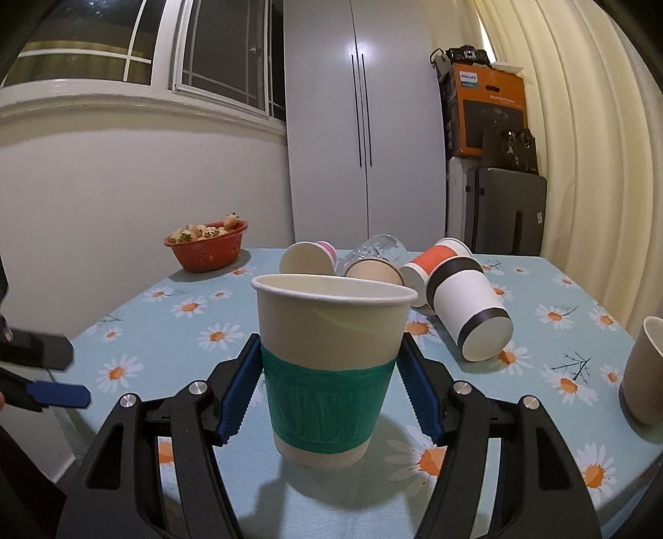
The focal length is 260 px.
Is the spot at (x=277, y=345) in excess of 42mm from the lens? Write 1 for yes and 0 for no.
1
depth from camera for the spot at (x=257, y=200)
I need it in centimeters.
129.2cm
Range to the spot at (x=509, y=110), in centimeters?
86.7cm
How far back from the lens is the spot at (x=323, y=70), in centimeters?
125.8cm
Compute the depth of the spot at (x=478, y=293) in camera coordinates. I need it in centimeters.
19.6cm
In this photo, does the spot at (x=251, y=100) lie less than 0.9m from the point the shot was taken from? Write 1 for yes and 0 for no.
0
